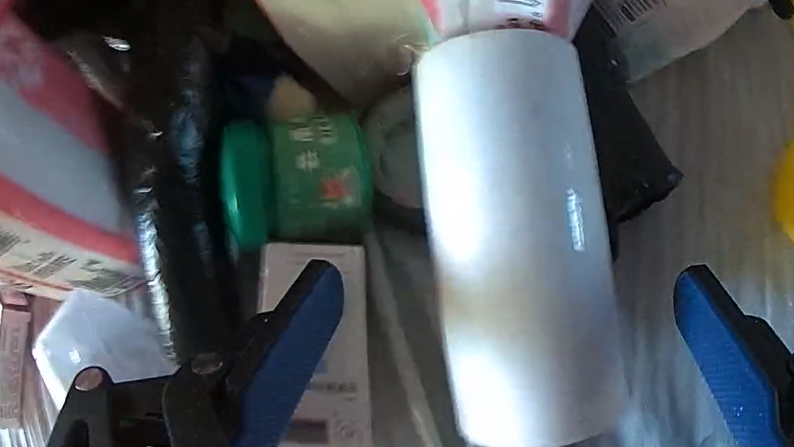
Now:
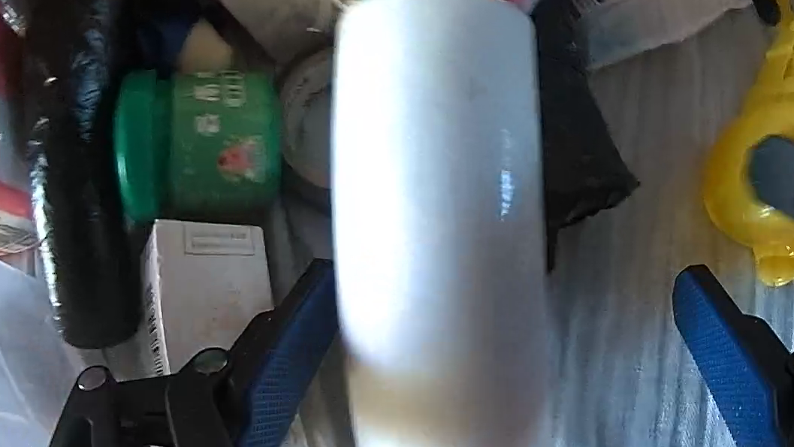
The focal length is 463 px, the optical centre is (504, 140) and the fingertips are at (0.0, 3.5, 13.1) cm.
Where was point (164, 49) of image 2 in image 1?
[251, 100]
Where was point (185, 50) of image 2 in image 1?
[273, 100]
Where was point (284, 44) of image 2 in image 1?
[359, 89]
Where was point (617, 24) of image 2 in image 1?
[648, 38]
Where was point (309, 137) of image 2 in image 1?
[391, 167]
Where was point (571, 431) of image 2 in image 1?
[645, 400]
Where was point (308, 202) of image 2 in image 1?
[394, 221]
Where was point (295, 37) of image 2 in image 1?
[370, 82]
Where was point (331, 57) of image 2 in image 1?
[411, 96]
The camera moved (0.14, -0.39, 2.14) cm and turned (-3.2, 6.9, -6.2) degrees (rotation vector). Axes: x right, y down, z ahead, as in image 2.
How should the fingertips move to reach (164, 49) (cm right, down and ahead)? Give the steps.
In image 1: (251, 100)
Lens distortion: too large to triangulate
Depth by eye ≈ 11.2 cm
Right of the camera ≈ -10.5 cm
Down from the camera ≈ -2.8 cm
Offset = (right, down, depth) - fingertips = (-10.5, -2.8, 11.2) - (0.0, 3.5, 13.1) = (-10.5, -6.3, -1.9) cm
Would the fingertips close on that exact spot? no
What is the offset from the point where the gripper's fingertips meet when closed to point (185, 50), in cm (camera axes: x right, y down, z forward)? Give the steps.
In image 1: (273, 100)
Lens distortion: too large to triangulate
Depth by eye ≈ 11.6 cm
Right of the camera ≈ -9.8 cm
Down from the camera ≈ -2.8 cm
Offset = (right, down, depth) - fingertips = (-9.8, -2.8, 11.6) - (0.0, 3.5, 13.1) = (-9.8, -6.3, -1.5) cm
Would the fingertips close on that exact spot? no
